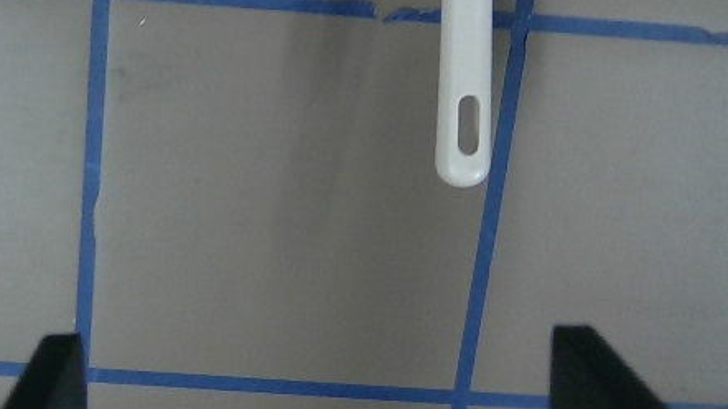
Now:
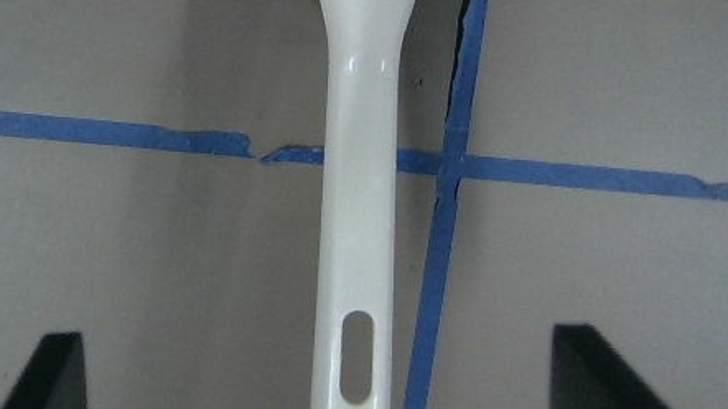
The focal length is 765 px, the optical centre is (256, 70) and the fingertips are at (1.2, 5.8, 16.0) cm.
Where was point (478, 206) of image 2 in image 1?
[541, 51]
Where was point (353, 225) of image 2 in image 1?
[465, 39]
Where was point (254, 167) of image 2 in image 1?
[378, 25]
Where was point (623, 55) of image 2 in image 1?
out of view
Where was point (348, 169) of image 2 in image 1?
[461, 3]
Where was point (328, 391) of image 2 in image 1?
[449, 148]
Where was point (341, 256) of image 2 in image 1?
[457, 59]
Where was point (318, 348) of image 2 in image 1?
[441, 121]
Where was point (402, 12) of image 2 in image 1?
out of view
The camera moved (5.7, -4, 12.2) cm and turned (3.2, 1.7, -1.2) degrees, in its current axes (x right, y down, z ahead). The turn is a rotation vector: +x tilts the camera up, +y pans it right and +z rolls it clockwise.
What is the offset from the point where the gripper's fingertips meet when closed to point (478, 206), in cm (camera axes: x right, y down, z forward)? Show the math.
Same point in image 1: (541, 51)
Lens distortion: small
Without the rotation = (541, 51) rotated by (-3.2, -1.7, 1.2) degrees = (515, 99)
Shift in y = 99 − 206 = -107 px
Pixels from centre = 99 − 70 = 29 px
Depth = (focal length × move down − pixels from centre × move ahead) / shift = (765 × (-4) − 29 × 12.2) / (-107) = (-3060 − 353.8) / (-107) = -3413.8 / (-107) = 31.9 cm
Right of the camera = (x − centre x) × depth / focal length = (478 − 256) × 31.9 / 765 = 9.3 cm
Down from the camera = (y − centre y) × depth / focal length = (206 − 70) × 31.9 / 765 = 5.7 cm
Offset = (right, down, depth) − fingertips = (9.3, 5.7, 31.9) − (1.2, 5.8, 16.0) = (8.1, -0.1, 15.9) cm
Between the fingers? no
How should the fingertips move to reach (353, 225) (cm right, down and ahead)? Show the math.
Same point in image 1: (465, 39)
Lens distortion: small
Without the rotation = (465, 39) rotated by (-3.2, -1.7, 1.2) degrees = (441, 86)
Shift in y = 86 − 225 = -139 px
Pixels from centre = 86 − 70 = 16 px
Depth = (focal length × move down − pixels from centre × move ahead) / shift = (765 × (-4) − 16 × 12.2) / (-139) = (-3060 − 195.2) / (-139) = -3255.2 / (-139) = 23.4 cm
Right of the camera = (x − centre x) × depth / focal length = (353 − 256) × 23.4 / 765 = 3.0 cm
Down from the camera = (y − centre y) × depth / focal length = (225 − 70) × 23.4 / 765 = 4.7 cm
Offset = (right, down, depth) − fingertips = (3.0, 4.7, 23.4) − (1.2, 5.8, 16.0) = (1.8, -1.1, 7.4) cm
Between the fingers? no
